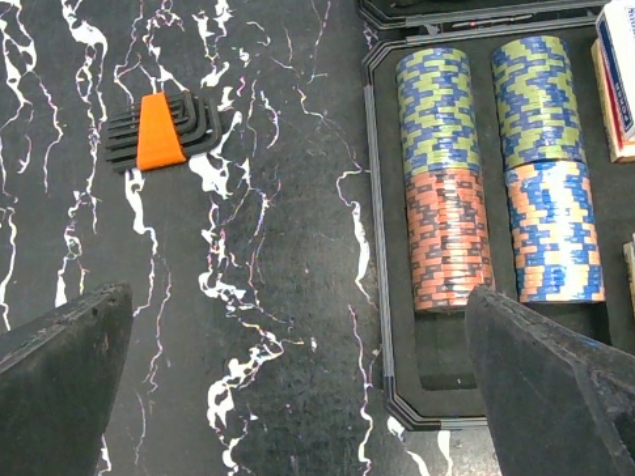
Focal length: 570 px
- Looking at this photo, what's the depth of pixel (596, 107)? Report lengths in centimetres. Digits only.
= 29.2
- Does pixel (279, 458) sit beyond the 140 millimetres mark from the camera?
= yes
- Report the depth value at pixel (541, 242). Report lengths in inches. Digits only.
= 10.7
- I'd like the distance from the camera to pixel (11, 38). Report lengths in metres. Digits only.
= 0.408
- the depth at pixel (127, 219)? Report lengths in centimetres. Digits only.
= 37.1
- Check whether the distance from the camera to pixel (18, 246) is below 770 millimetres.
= yes
